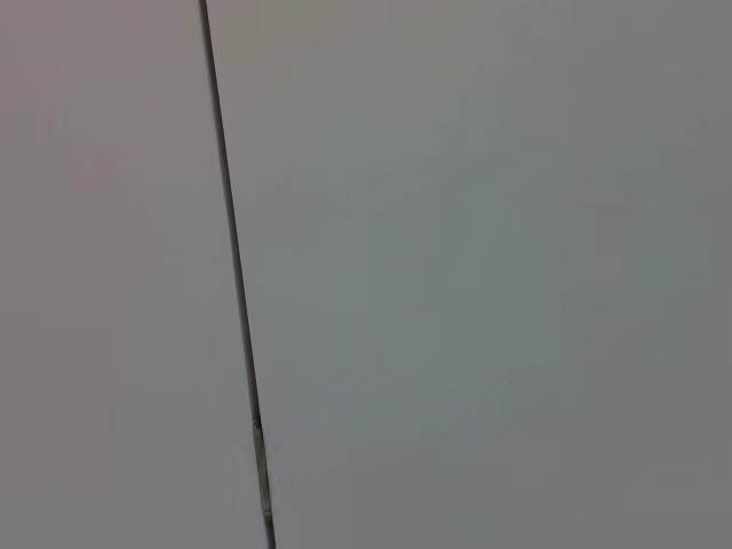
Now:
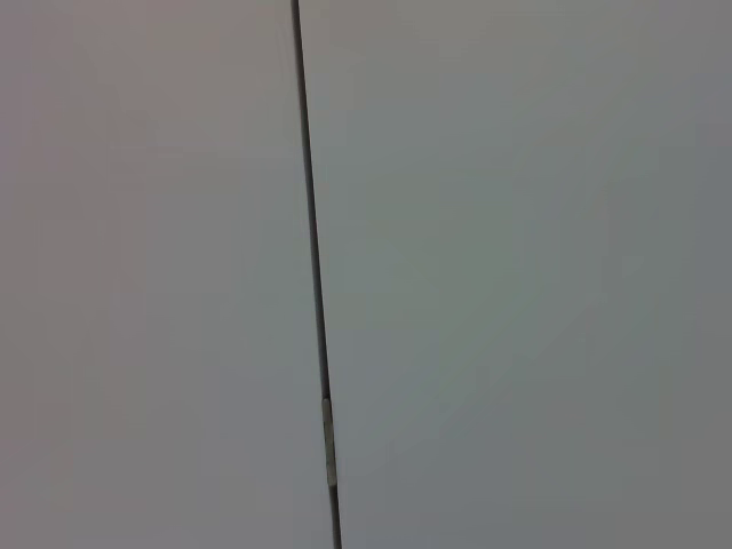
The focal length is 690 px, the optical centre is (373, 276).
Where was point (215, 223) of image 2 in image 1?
[137, 256]
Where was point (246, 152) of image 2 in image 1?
[165, 183]
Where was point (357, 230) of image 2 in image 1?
[282, 257]
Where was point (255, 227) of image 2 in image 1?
[178, 258]
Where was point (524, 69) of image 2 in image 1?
[438, 93]
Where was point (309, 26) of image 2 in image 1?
[224, 56]
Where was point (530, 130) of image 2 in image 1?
[446, 153]
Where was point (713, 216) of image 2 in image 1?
[625, 230]
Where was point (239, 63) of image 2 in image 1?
[154, 94]
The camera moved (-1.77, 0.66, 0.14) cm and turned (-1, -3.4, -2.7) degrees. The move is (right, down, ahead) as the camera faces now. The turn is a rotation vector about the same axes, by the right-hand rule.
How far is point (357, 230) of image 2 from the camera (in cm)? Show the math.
Same point in image 1: (282, 257)
Lens distortion: small
Without the rotation = (282, 257) rotated by (1, 3.4, 2.7) degrees = (325, 242)
Disparity in x = 325 - 357 = -32 px
Pixels from centre = 325 - 373 = -48 px
Depth = (focal length * move right - pixels from centre * move ahead) / disparity = (690 * (-1.77) - (-48) * 0.14) / (-32) = (-1221.3 - (-6.72)) / (-32) = -1214.58 / (-32) = 38.0 cm
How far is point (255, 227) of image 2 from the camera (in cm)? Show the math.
Same point in image 1: (178, 258)
Lens distortion: small
Without the rotation = (178, 258) rotated by (1, 3.4, 2.7) degrees = (223, 238)
Disparity in x = 223 - 255 = -32 px
Pixels from centre = 223 - 373 = -150 px
Depth = (focal length * move right - pixels from centre * move ahead) / disparity = (690 * (-1.77) - (-150) * 0.14) / (-32) = (-1221.3 - (-21)) / (-32) = -1200.3 / (-32) = 37.5 cm
